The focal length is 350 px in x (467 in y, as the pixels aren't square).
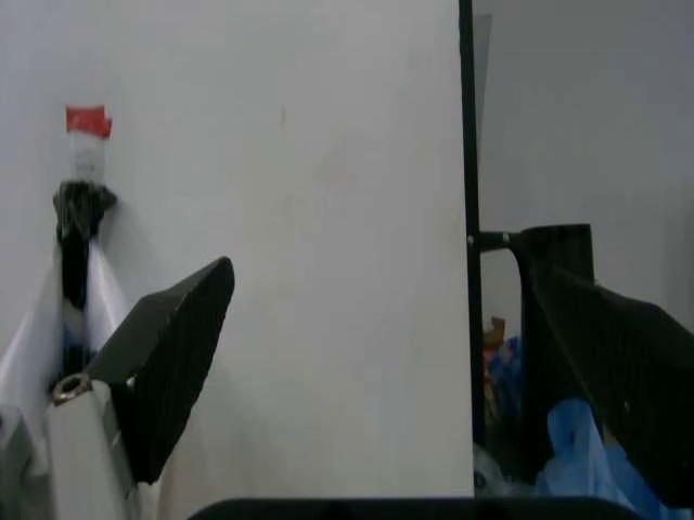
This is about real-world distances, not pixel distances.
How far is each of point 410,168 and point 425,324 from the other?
6.57 inches

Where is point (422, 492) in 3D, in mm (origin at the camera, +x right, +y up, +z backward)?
(111, -242, -485)

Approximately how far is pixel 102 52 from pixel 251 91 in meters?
0.21

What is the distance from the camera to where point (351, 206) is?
19.34 inches

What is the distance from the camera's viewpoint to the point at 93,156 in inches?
18.92

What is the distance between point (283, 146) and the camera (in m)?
0.49

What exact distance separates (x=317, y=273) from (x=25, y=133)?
1.402ft

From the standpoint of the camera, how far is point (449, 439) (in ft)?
1.59

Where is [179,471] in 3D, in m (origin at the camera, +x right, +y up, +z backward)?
(-0.186, -0.180, -0.395)

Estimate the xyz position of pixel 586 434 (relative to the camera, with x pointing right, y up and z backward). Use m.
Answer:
(0.428, -0.229, -0.606)

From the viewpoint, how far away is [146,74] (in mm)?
488

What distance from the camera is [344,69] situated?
498 mm

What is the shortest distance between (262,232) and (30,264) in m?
0.31

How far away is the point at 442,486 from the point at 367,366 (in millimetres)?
166

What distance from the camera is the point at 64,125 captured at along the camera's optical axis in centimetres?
48.0

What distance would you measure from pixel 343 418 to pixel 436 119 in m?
0.34

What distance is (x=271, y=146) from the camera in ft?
1.61

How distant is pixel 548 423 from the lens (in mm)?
666
